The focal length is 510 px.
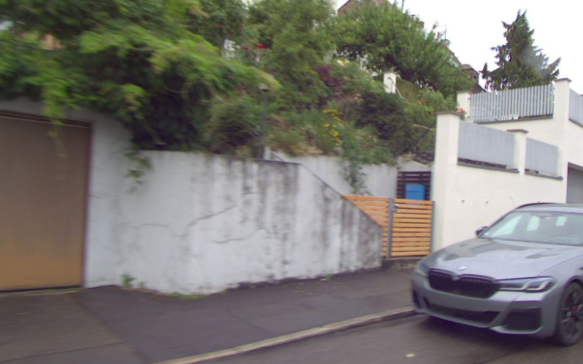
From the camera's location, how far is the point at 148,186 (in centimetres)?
752

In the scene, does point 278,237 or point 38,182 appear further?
point 278,237

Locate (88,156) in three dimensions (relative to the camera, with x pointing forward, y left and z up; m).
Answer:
(7.54, 2.91, 0.34)

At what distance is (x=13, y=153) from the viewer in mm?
6987

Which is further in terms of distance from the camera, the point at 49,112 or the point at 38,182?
the point at 38,182

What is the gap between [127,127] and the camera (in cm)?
776

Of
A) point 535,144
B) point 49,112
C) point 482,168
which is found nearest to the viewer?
point 49,112

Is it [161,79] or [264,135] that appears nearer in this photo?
[161,79]

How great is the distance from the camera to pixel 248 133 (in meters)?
9.88

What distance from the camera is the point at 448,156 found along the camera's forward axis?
10.2m

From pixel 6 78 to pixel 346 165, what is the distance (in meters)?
6.06

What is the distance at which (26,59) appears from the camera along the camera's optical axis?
6598 millimetres

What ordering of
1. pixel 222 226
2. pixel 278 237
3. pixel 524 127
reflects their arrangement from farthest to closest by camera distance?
pixel 524 127 → pixel 278 237 → pixel 222 226

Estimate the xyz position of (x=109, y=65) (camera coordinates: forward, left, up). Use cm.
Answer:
(693, 239, 148)

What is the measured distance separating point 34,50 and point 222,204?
2965 millimetres

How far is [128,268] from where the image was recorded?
760 cm

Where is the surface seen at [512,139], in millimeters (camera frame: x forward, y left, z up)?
(11893, -5355, 1000)

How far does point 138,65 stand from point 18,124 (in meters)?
1.74

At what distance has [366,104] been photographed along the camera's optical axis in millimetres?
12311

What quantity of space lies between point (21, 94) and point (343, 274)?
17.6 ft

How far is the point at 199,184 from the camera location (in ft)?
23.7

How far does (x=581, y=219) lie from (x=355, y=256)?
3.74m

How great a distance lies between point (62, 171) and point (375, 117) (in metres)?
7.09
